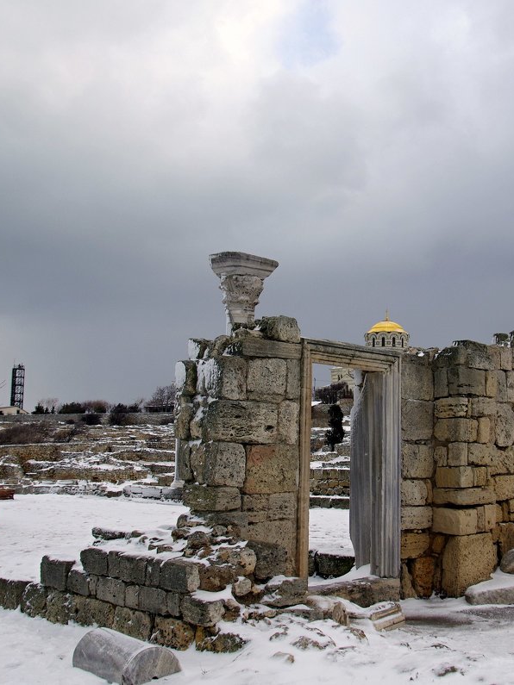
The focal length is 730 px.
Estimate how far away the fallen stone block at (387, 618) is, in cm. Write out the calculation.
Edges: (368, 616), (405, 616)
Real size: about 33.0 cm
Size in pixels = 405 - 368 = 37 px
Distance = focal length * real size / size in pixels = 730 * 33.0 / 37 = 651.1 cm
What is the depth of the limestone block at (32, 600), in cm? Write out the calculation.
Edges: (34, 582), (34, 617)
Real size: about 33.3 cm
Size in pixels = 617 - 582 = 35 px
Distance = focal length * real size / size in pixels = 730 * 33.3 / 35 = 694.5 cm
